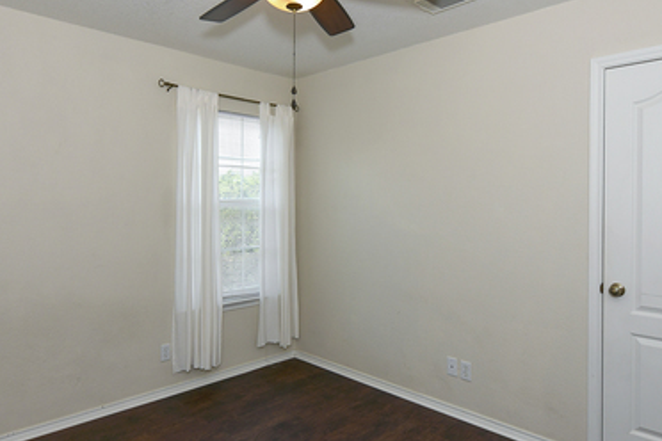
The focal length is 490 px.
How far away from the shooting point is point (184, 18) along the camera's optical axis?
3.01 meters

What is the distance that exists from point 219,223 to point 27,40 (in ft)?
5.86

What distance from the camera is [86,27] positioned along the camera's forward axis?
317cm

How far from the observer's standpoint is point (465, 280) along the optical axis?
333 centimetres

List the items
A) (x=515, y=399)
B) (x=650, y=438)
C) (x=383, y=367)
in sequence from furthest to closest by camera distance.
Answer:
1. (x=383, y=367)
2. (x=515, y=399)
3. (x=650, y=438)

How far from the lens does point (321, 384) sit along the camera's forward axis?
393 centimetres

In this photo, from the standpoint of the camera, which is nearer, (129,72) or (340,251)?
(129,72)

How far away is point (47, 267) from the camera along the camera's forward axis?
120 inches

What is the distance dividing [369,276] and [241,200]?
125cm

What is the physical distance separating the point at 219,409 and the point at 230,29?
103 inches

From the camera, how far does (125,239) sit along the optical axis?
3431mm

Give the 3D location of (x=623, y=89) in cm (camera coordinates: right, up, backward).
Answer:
(155, 70, -263)

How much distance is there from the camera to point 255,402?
3.56 metres

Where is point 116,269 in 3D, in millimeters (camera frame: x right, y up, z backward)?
(-1518, -340, -3389)

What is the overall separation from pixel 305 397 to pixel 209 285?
3.66ft

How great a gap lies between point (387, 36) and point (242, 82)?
1354mm

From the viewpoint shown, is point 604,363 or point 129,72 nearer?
point 604,363

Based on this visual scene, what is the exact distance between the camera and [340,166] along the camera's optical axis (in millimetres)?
4148

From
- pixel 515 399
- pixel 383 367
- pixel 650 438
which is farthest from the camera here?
pixel 383 367

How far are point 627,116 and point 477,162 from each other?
88cm

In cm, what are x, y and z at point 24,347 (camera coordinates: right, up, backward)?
(-191, -78, -297)

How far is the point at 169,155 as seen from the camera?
143 inches

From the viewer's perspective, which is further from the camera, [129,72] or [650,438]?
[129,72]
